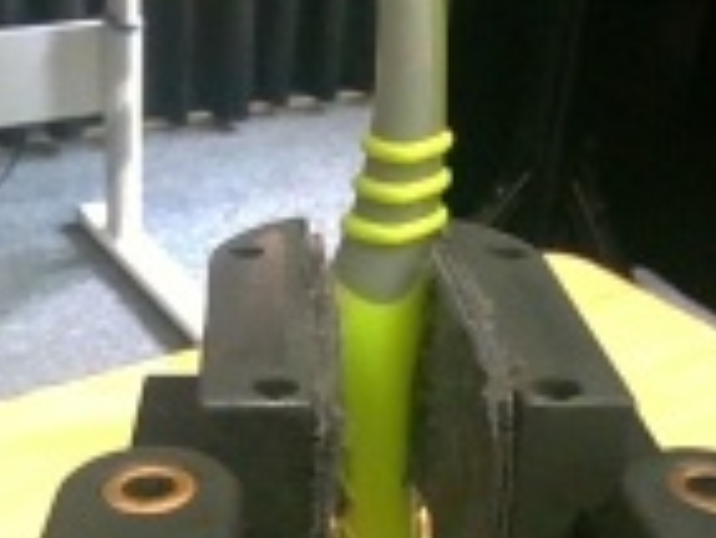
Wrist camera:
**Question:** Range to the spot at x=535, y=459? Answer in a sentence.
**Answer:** I'd estimate 0.08m.

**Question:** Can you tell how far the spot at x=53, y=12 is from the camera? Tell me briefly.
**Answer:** Roughly 2.08m.

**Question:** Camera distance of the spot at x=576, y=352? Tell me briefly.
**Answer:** Maybe 0.09m.

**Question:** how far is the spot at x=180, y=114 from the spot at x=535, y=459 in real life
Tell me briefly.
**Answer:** Close to 2.41m.

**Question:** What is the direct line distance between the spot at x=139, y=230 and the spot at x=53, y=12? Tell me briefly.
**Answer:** Around 0.52m.

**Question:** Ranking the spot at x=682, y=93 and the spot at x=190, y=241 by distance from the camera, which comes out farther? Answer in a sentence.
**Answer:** I'd go with the spot at x=190, y=241.

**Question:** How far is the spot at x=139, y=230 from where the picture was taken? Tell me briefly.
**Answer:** Roughly 1.87m from the viewpoint.

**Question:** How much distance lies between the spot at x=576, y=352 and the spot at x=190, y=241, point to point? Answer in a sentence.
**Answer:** They're about 1.89m apart.

